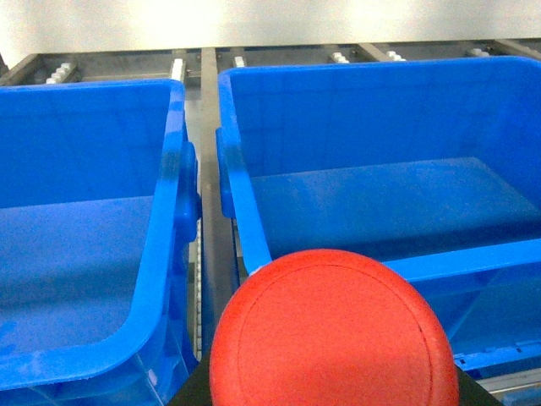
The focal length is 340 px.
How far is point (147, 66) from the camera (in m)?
0.95
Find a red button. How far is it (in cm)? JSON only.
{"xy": [334, 334], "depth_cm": 6.7}
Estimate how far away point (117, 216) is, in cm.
43.8
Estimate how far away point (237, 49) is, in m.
0.97
